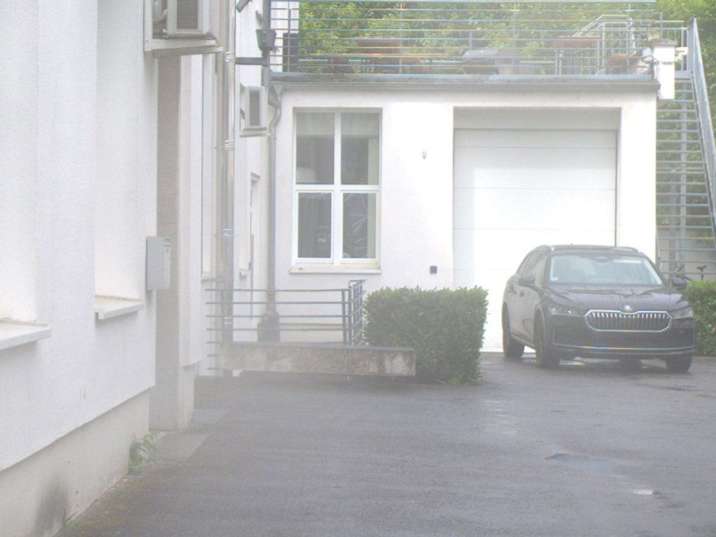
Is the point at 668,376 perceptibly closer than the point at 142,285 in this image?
No

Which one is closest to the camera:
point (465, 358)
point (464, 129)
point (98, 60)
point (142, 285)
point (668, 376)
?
point (98, 60)

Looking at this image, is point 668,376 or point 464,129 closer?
point 668,376

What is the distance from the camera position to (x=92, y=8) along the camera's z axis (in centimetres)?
1066

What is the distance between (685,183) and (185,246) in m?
25.9

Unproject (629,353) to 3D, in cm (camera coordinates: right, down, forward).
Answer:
(314, 98, 2621)

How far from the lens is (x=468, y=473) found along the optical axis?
14.5 m

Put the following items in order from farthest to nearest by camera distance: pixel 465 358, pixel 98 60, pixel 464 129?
pixel 464 129 → pixel 465 358 → pixel 98 60

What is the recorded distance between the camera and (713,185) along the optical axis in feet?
142

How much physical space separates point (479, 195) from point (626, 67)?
4980mm

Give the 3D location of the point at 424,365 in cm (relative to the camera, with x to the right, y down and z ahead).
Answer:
(64, 93, 2188)

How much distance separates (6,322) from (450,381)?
1482 cm

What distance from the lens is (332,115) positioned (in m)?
33.8

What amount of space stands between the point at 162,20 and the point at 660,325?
14.0 metres

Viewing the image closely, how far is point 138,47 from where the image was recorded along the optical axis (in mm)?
13236

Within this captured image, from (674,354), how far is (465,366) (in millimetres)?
3712

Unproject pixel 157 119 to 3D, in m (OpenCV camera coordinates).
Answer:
(-1.18, -0.87, 13.33)

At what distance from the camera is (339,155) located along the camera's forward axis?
39.0 meters

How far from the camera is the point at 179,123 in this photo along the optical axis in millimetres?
16368

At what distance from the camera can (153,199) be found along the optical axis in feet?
43.4

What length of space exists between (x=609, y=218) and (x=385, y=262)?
11.2 ft

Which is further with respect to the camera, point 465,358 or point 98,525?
point 465,358

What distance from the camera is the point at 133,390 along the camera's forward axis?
40.5 ft
